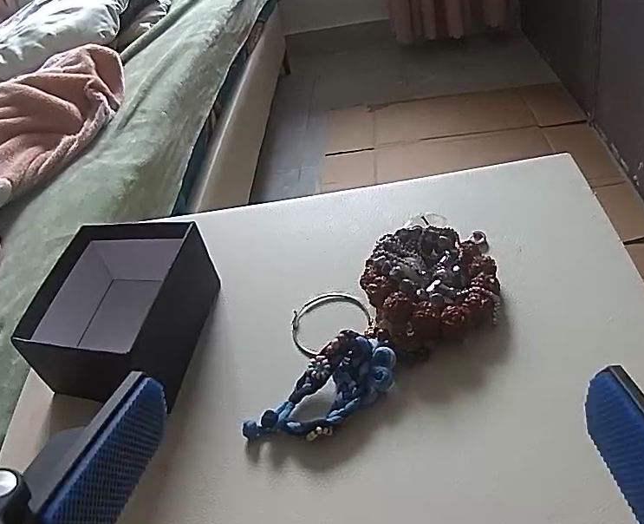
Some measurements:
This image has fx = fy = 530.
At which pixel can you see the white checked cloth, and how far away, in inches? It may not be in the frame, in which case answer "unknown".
unknown
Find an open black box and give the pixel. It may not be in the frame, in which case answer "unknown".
(120, 309)
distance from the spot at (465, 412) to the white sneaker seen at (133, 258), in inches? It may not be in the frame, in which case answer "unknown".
unknown
